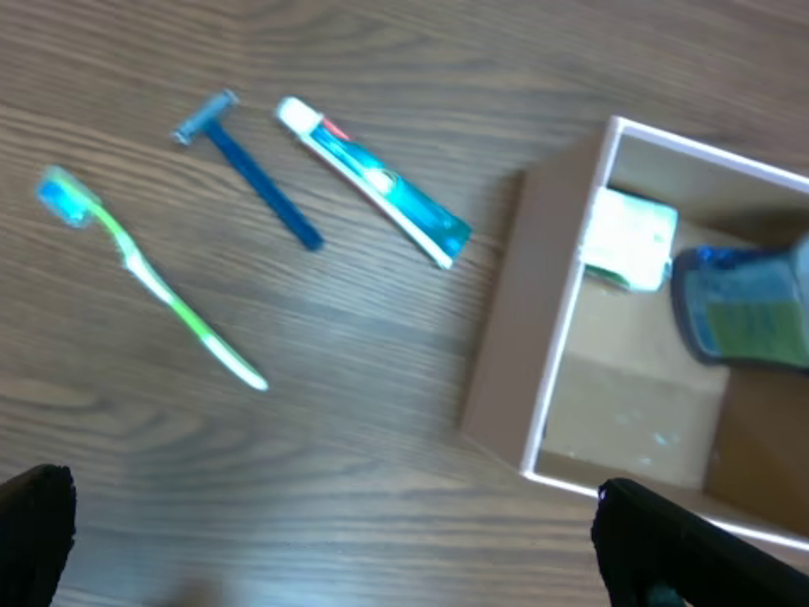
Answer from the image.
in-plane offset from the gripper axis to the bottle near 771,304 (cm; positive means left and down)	-24.6, 6.1
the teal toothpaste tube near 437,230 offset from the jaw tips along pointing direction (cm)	26.9
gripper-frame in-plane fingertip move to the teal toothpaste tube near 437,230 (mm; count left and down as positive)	-68, 40
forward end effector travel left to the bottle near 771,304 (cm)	20.2
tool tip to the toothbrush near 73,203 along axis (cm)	25.2
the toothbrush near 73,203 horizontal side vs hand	left
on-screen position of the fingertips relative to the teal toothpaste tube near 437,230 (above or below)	below
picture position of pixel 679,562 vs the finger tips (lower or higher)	lower
